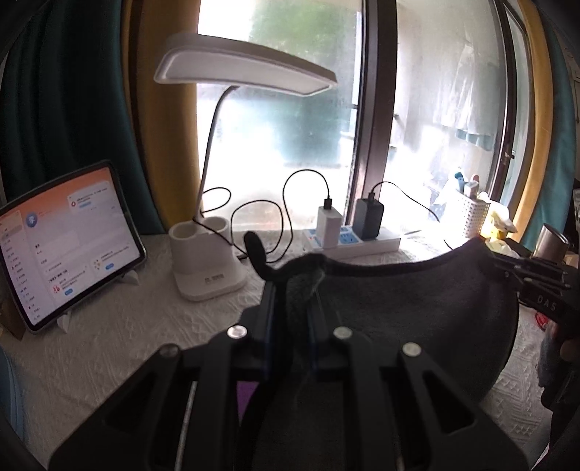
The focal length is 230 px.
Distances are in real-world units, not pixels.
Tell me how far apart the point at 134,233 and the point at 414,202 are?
29.45 inches

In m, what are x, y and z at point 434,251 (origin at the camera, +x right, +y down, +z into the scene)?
(0.311, 0.035, 0.410)

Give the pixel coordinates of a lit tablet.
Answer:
[66, 242]

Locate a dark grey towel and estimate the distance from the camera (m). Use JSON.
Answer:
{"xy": [406, 309], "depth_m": 0.150}

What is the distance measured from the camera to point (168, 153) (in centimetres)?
29.4

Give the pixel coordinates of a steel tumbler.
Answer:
[551, 242]

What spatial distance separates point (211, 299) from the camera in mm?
275

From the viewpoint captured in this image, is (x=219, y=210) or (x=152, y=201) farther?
(x=219, y=210)

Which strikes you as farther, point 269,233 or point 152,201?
point 269,233

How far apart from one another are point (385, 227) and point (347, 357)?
0.421 metres

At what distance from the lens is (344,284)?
15.6cm

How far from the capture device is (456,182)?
42.7 cm

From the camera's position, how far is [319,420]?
0.097 m

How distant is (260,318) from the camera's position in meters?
0.084

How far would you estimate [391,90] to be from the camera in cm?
41.5

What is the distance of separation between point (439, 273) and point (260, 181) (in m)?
0.438

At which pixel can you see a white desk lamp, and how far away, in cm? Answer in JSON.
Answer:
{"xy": [205, 264], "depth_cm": 30.0}

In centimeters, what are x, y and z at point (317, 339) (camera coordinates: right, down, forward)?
(1.0, 3.7, 7.3)

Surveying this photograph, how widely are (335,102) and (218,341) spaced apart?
0.546m

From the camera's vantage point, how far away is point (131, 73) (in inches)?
7.88

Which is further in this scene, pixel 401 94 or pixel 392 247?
pixel 401 94
